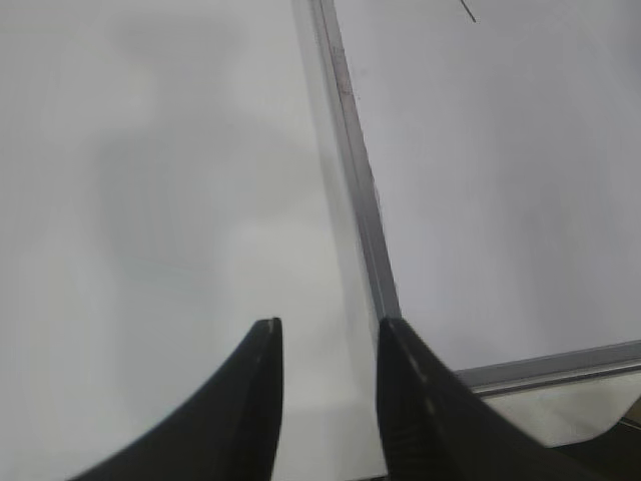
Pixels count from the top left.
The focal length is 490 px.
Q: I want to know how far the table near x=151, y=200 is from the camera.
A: Its depth is about 368 mm.
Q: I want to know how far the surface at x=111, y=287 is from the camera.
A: Its depth is about 349 mm.
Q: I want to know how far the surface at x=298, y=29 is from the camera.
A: Its depth is about 409 mm.
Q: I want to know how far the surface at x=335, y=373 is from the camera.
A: Its depth is about 323 mm.
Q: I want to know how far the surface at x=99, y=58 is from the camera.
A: Its depth is about 410 mm.
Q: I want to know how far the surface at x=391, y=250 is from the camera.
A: Its depth is about 342 mm.
